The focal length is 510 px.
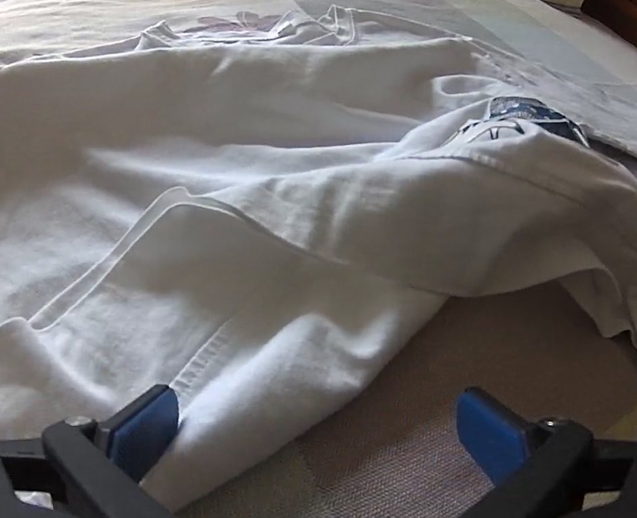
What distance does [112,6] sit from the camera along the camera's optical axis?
420 millimetres

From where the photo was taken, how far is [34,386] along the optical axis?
152 millimetres

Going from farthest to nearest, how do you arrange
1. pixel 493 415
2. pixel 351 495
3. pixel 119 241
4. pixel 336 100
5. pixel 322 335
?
pixel 336 100, pixel 119 241, pixel 322 335, pixel 351 495, pixel 493 415

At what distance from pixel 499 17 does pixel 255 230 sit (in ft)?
1.94

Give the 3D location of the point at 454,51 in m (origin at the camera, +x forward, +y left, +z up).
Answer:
(0.414, -0.121, 0.186)

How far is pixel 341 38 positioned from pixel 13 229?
0.32m

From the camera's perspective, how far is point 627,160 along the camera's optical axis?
38.2cm

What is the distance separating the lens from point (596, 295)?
22.4 cm

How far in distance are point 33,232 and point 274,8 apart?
35.8 cm

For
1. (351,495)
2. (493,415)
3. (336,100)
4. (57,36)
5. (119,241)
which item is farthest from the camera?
(57,36)

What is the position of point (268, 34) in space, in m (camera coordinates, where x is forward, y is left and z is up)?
(0.406, 0.043, 0.194)

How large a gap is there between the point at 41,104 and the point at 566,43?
0.66 meters

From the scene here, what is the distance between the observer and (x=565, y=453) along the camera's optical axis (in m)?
0.08

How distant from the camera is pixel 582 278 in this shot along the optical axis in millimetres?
225

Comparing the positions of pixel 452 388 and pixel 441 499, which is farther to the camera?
pixel 452 388

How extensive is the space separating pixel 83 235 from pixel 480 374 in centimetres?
18.3

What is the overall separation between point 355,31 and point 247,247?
307 millimetres

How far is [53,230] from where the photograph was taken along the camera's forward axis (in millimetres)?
208

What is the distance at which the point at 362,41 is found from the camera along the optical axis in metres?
0.41

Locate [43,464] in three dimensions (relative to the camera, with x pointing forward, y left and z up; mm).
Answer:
(84, 55, -40)

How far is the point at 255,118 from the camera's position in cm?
28.9

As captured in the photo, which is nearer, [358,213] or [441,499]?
[441,499]
